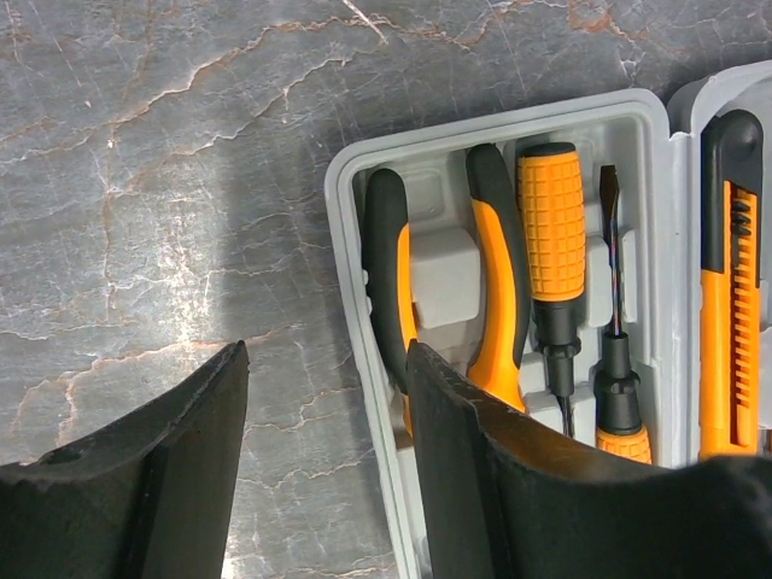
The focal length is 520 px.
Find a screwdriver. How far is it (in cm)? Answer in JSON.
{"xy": [550, 192], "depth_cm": 17.9}
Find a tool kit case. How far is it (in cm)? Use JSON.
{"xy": [639, 135], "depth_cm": 18.0}
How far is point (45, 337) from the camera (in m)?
0.195
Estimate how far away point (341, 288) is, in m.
0.181
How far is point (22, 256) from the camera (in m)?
0.186
